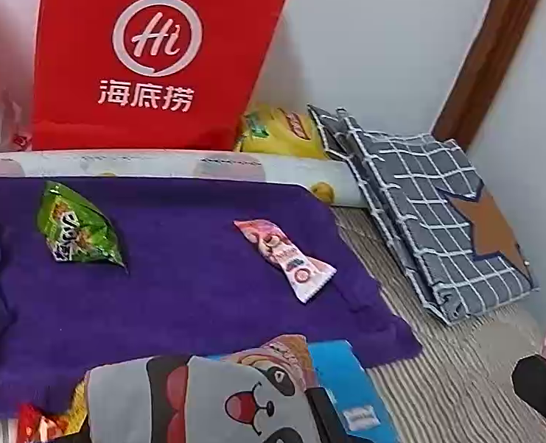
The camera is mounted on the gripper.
Measure how far the spot at pixel (182, 66) and the spot at pixel (64, 331) are from each other. I need it in inches. No need to be exact. Write numbers in words.
Answer: Eleven inches.
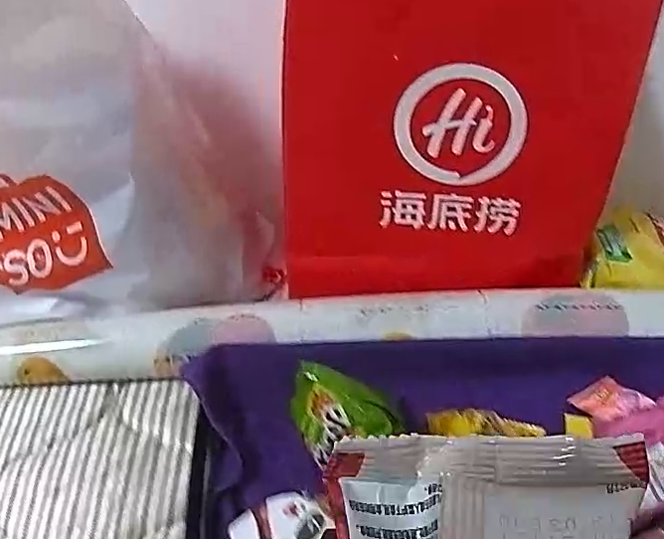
Measure how far the spot at pixel (282, 389) and the spot at pixel (352, 138) are from each other. I need it in inches. No need to be exact. Write numbers in words.
Answer: Six inches.
